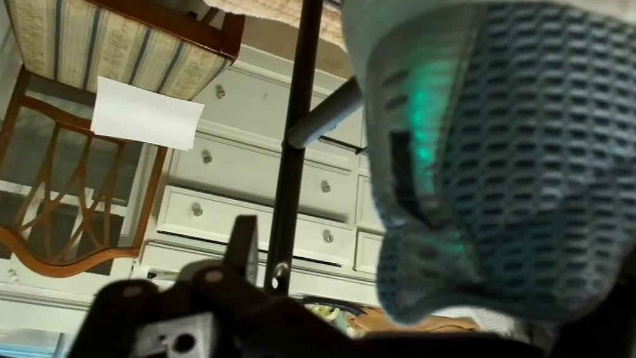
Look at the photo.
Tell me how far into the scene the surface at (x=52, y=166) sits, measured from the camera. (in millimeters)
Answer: 1274
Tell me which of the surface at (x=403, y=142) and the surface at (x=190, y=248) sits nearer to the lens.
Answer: surface at (x=403, y=142)
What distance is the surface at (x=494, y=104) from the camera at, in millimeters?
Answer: 96
